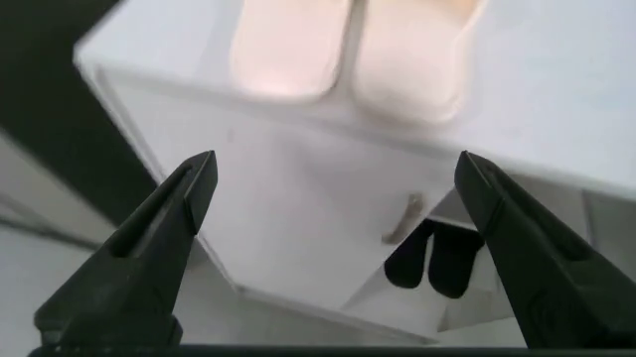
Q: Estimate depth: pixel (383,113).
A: 249mm
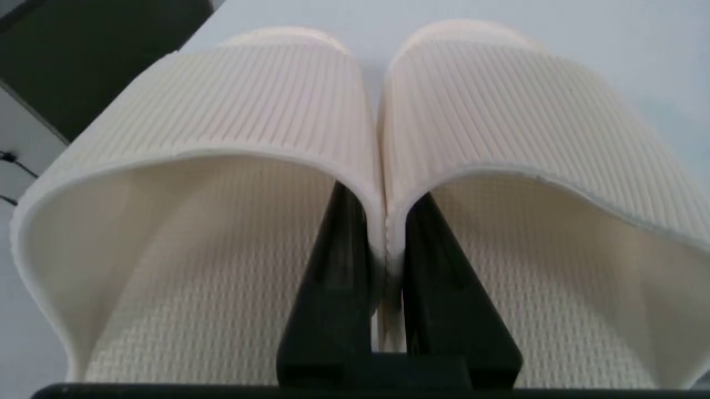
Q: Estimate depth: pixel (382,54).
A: 390mm
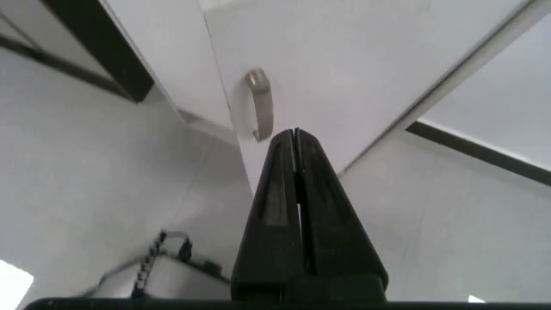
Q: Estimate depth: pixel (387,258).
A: 815mm
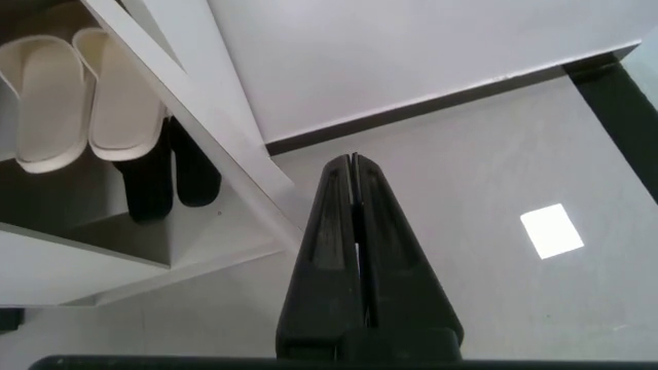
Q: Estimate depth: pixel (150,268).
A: 740mm
